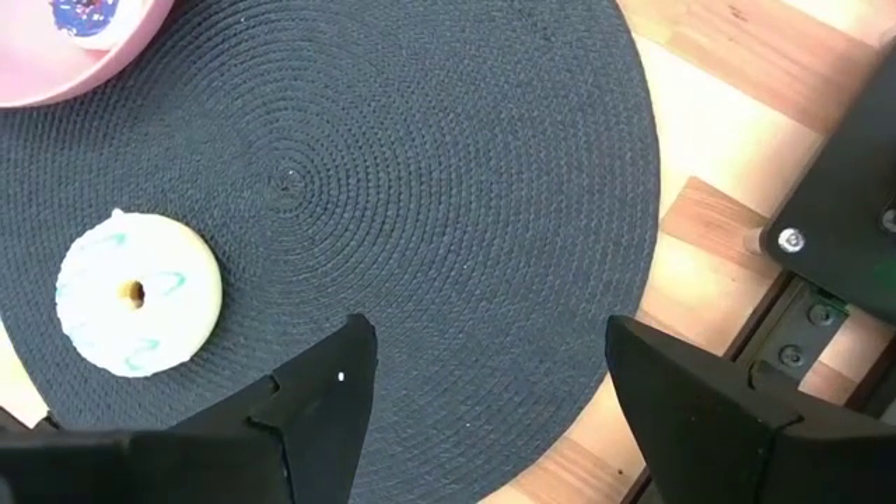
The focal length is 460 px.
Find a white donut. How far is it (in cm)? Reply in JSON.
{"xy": [137, 282], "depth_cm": 23.1}
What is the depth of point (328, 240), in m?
0.240
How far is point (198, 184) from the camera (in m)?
0.250
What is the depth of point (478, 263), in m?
0.229
